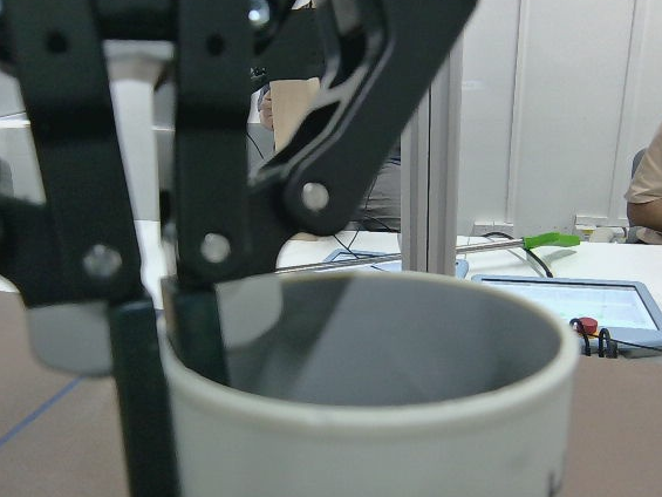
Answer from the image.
**Question:** So how far away from us is point 380,454 in this picture? (in cm)
**Answer:** about 7.9 centimeters

**Question:** So how far away from us is point 6,72 in this picture? (in cm)
**Answer:** about 8.8 centimeters

**Question:** So how far away from us is point 266,423 in this picture? (in cm)
**Answer:** about 8.0 centimeters

**Question:** So how far away from us is point 172,28 in this picture? (in cm)
**Answer:** about 9.1 centimeters

**Question:** So how far away from us is point 466,460 in this picture? (in cm)
**Answer:** about 8.3 centimeters

